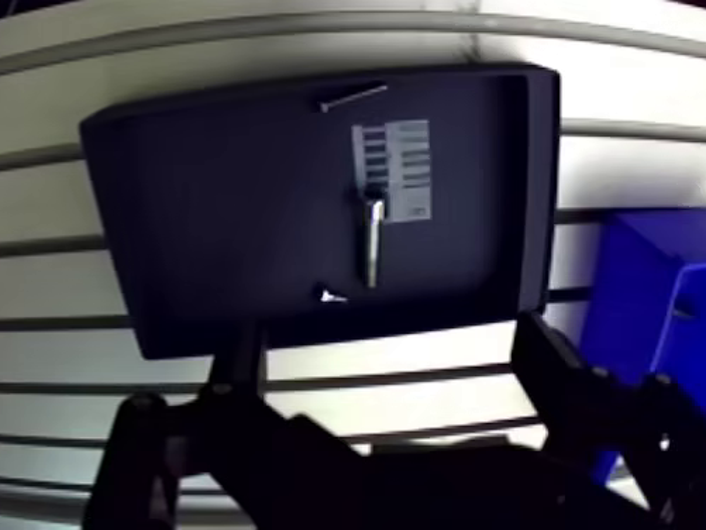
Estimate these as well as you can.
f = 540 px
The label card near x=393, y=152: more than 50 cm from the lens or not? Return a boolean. False
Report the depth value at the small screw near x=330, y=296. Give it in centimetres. About 27.4 cm
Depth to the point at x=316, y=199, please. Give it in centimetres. About 25.5 cm
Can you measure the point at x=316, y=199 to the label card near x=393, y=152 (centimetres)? About 4.3 cm
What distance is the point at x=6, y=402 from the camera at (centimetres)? About 30.2 cm
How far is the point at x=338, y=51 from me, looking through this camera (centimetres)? About 22.9 cm
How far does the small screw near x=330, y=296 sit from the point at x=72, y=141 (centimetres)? About 15.1 cm
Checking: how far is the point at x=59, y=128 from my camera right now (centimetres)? About 22.9 cm
